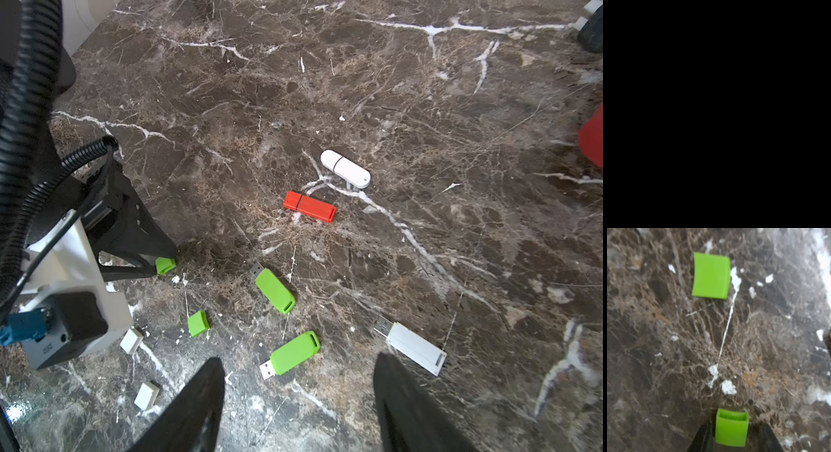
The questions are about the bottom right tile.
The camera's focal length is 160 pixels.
[request] Can I get the width of the green cap @ x=731, y=431? Reply in plain English.
[reply] That'd be about 1.8 centimeters.
[request] Find the depth of the green cap @ x=731, y=431. Reply in plain English.
[reply] It's 9.0 centimeters away.
[request] Looking at this photo, what's the depth of the desk @ x=632, y=360? Reply in plain English.
[reply] That's 9.5 centimeters.
